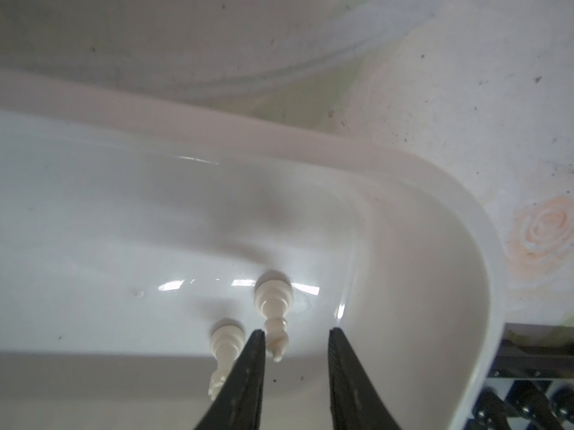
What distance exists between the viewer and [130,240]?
0.112 metres

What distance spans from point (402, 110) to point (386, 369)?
0.357 feet

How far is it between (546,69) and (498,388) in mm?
174

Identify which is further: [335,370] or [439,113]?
[439,113]

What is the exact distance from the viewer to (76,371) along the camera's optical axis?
0.131 metres

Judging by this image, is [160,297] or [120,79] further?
[160,297]

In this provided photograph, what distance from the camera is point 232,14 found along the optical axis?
92 mm

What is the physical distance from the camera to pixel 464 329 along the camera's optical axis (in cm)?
7.1

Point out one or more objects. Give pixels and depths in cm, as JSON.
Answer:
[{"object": "white tray", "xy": [446, 186], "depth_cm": 5.1}]

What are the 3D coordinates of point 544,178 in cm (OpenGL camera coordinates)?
(14.2, 1.9, -12.6)

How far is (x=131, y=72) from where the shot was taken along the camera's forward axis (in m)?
0.095

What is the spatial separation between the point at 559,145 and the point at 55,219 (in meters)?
0.245

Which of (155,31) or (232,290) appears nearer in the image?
(155,31)

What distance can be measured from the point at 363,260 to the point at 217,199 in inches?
3.01

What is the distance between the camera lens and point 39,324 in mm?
121

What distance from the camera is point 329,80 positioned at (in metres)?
0.102

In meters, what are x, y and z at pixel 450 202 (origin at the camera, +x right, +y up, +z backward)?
(0.037, 0.003, -0.052)

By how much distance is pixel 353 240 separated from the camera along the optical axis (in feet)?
0.396
